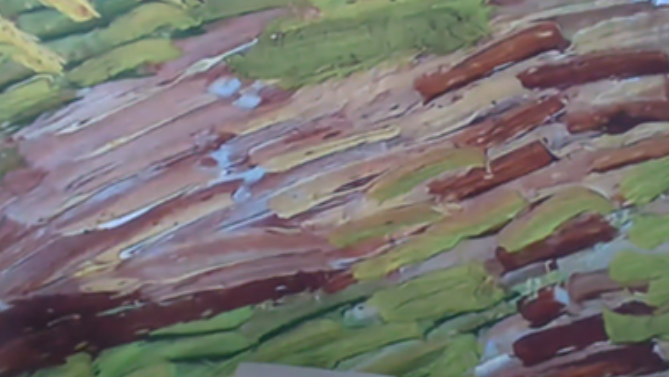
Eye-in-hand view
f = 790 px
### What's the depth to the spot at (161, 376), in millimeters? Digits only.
296

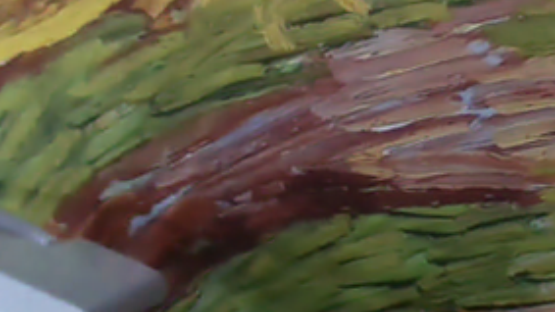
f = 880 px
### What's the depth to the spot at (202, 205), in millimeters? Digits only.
488

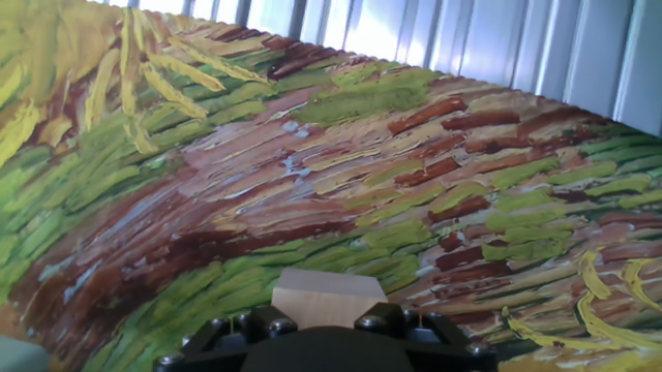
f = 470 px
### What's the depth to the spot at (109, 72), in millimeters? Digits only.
345

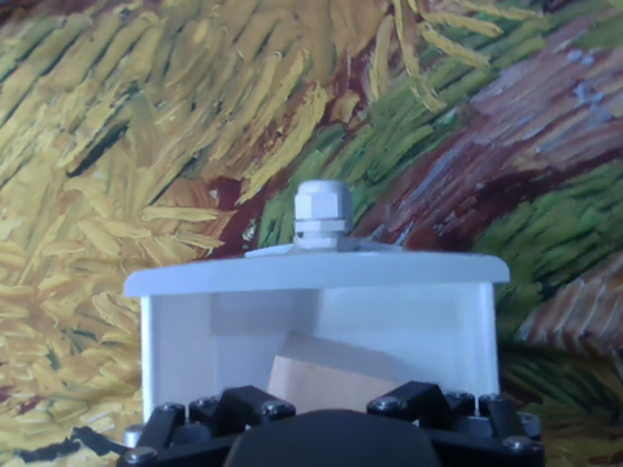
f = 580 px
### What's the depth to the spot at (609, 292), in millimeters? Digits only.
423

